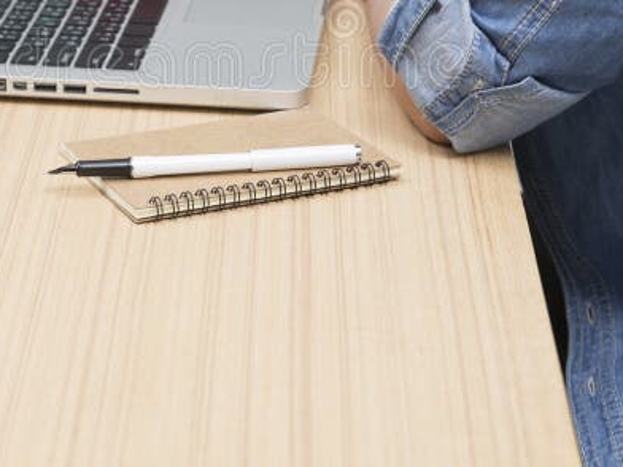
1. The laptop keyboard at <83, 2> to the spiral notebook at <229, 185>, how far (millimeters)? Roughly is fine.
183
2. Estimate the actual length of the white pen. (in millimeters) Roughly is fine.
143
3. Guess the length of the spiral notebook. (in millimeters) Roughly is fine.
149
